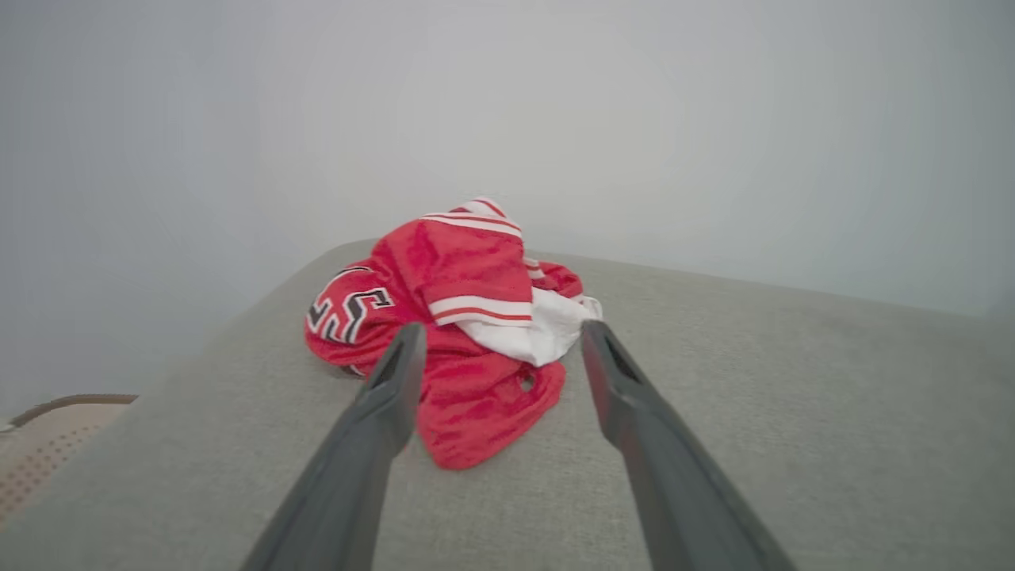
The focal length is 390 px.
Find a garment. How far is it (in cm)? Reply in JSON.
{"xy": [461, 334], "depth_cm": 25.8}
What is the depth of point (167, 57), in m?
0.582
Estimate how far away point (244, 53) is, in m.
0.566
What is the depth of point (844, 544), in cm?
19.6
